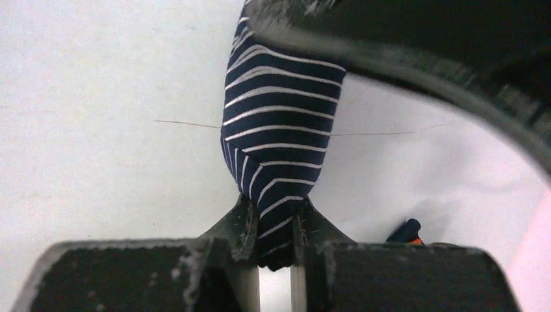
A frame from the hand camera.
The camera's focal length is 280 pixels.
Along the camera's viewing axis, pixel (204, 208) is 14.8 centimeters out.
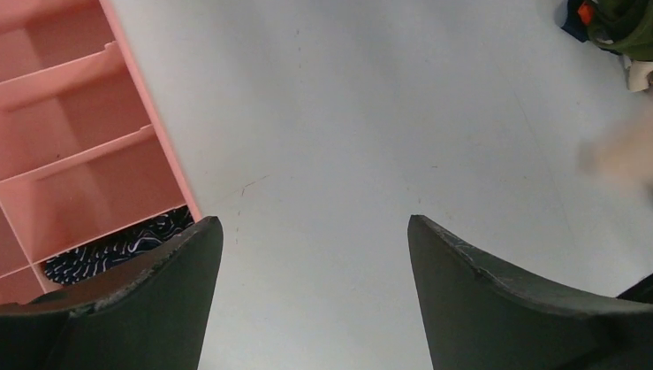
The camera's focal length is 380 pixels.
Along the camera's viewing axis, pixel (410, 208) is 38.9 centimeters out.
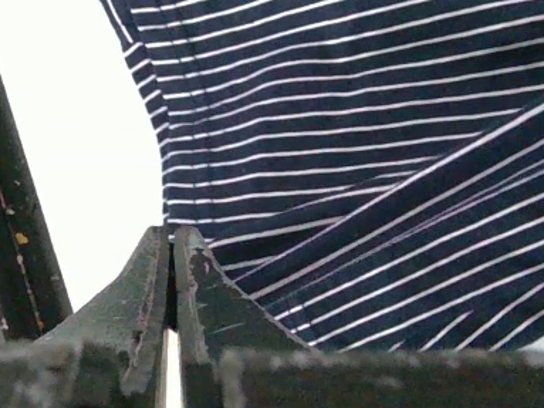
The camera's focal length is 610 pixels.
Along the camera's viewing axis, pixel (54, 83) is 24.4 centimeters out.
